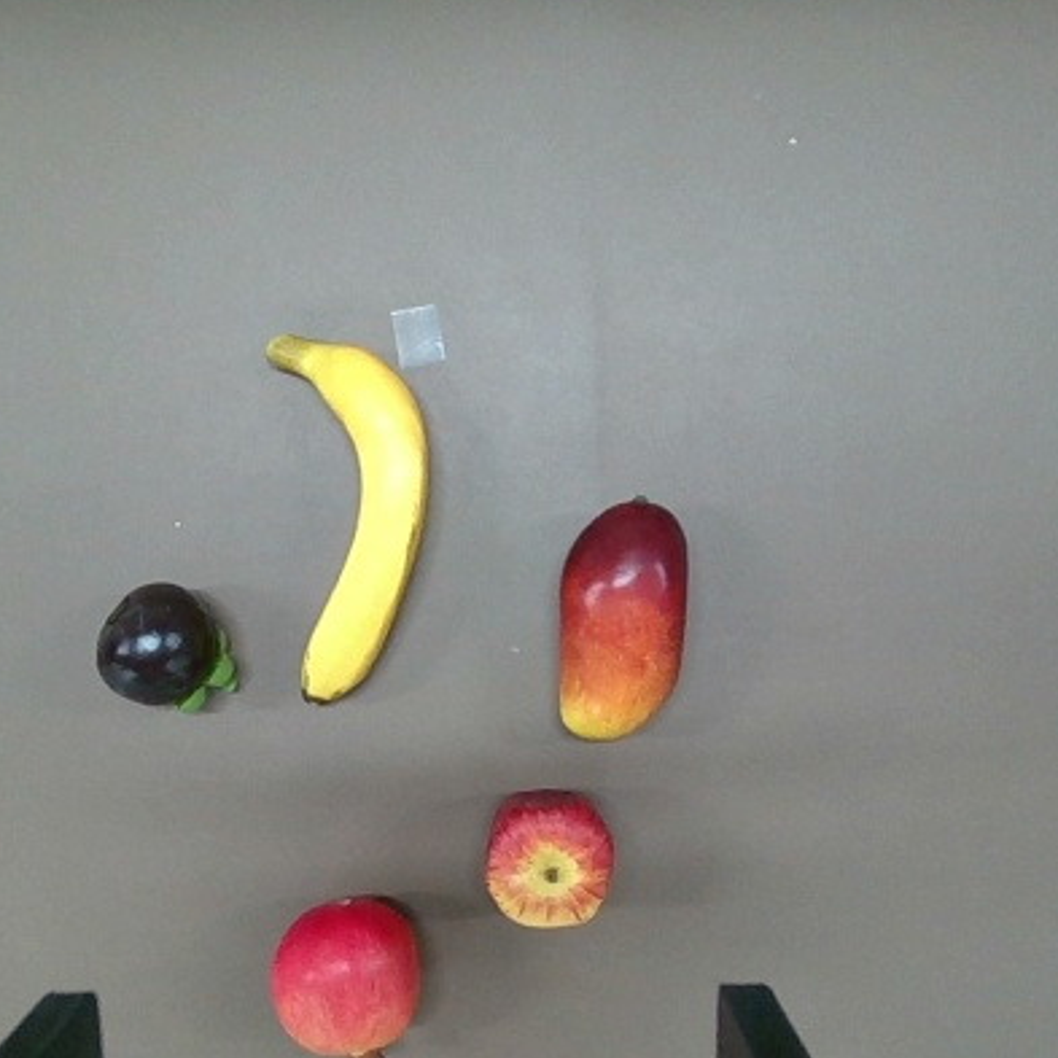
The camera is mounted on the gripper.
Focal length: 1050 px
<question>Which side edge of the image is the banana located at column 375, row 405 not nearer to than the apple located at column 547, row 849, left or right?</question>
<answer>Right.</answer>
<question>Along the camera's left-right direction, which way would the apple located at column 547, row 849 have to move to get closer to the banana located at column 375, row 405: right or left?</question>
<answer>Left.</answer>
